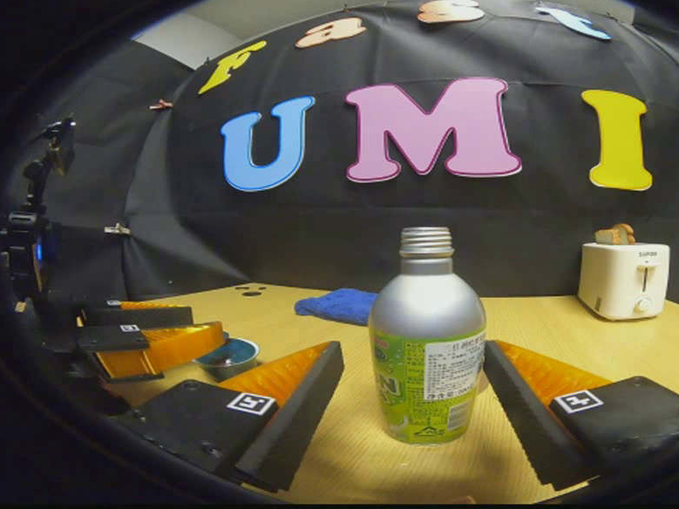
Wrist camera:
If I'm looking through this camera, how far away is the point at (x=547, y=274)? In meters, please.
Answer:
0.482 m
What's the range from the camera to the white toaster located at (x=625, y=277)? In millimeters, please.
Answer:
259 mm
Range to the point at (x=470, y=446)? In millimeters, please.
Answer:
142 mm
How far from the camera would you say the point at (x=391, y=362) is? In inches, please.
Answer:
5.3 in
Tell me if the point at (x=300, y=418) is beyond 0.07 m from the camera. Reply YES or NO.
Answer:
YES
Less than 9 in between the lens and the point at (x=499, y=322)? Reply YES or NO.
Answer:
NO
